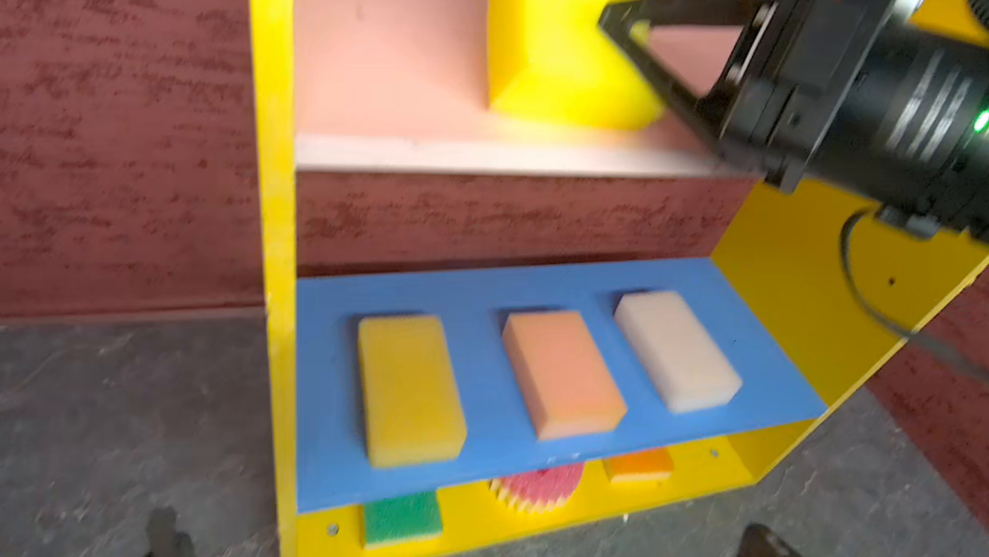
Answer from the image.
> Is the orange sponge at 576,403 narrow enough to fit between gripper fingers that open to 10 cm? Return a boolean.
true
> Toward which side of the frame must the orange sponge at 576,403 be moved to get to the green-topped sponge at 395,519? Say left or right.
left
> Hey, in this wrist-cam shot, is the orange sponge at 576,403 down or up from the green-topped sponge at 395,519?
up
